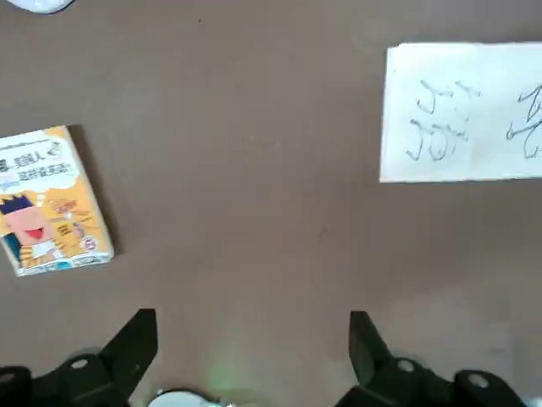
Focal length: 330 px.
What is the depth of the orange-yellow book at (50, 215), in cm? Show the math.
True size ~ 23.8 cm
Opposite edges: (33, 131), (62, 269)
Apparent size = sqrt((62 - 33)**2 + (269 - 131)**2) = 141 px
Distance = focal length * true size / apparent size = 330 * 23.8 / 141 = 55.7 cm
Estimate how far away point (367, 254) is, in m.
0.602
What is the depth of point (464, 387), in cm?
8.8
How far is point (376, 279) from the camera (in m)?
0.617
